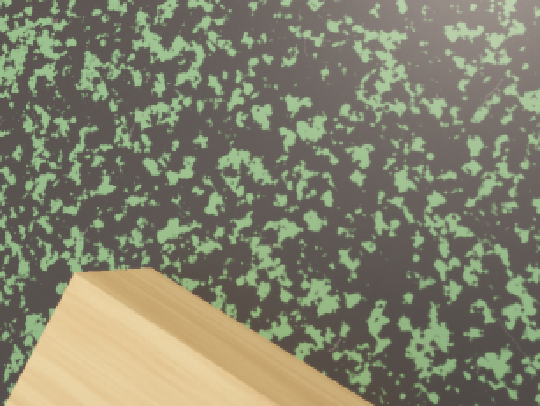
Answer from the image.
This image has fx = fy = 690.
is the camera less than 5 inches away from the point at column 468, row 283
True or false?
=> False.
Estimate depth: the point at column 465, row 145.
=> Somewhere near 7.3 inches.
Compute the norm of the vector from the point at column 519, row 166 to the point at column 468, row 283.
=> 1.3 inches
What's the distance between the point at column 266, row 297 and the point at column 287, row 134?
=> 1.8 inches
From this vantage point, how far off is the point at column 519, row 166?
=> The point at column 519, row 166 sits about 7.2 inches away.
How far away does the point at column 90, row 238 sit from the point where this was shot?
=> Roughly 8.2 inches.
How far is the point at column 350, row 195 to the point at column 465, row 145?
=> About 1.3 inches, straight-line.
